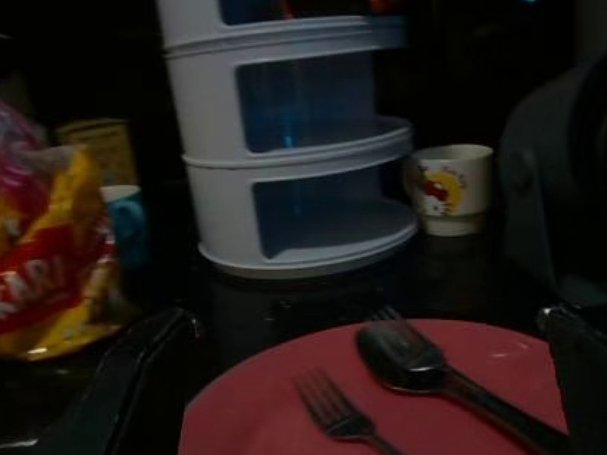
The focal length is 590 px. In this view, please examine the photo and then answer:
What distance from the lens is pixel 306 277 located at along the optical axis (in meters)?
0.54

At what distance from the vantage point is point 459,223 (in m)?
0.59

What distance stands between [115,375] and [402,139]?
1.653 ft

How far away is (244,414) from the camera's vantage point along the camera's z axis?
304 mm

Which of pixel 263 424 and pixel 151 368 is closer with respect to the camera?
pixel 151 368

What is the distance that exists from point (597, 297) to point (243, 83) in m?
0.33

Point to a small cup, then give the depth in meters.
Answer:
[448,187], 0.577 meters

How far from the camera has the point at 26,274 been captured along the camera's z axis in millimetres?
426

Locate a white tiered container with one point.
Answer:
[296, 106]

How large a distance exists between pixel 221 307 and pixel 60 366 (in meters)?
0.13

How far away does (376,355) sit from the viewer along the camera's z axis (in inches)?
13.27

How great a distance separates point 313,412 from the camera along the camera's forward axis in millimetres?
306

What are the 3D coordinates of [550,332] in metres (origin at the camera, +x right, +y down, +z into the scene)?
(0.045, 0.019, 0.103)

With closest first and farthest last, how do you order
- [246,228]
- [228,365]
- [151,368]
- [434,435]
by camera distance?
[151,368] < [434,435] < [228,365] < [246,228]

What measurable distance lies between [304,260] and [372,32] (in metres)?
0.21

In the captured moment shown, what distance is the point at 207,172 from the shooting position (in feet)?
1.78

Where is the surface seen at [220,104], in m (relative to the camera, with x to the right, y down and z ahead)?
(-0.072, -0.107, 0.511)

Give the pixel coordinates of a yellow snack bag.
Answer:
(3, 266)

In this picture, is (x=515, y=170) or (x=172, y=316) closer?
(x=172, y=316)

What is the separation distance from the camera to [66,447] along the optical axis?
70 millimetres
